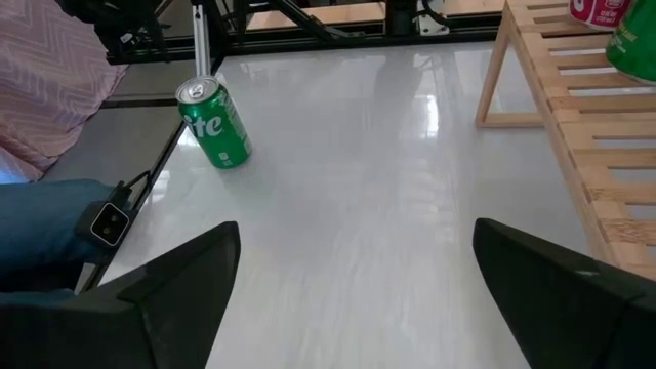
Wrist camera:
### Of the green can at x=214, y=125 and pixel x=59, y=113, which has the smaller depth?
It's the green can at x=214, y=125.

### Of pixel x=574, y=262 and pixel x=525, y=71, which has the smaller depth?
It's pixel x=574, y=262.

### Of pixel x=574, y=189 and pixel x=340, y=204, which has the smaller depth?
It's pixel x=574, y=189.

### Of pixel x=140, y=319 and pixel x=332, y=281, which has the smaller depth?
It's pixel x=140, y=319.

### what is distance between the green can at x=214, y=125 and pixel x=525, y=71
About 346 mm.

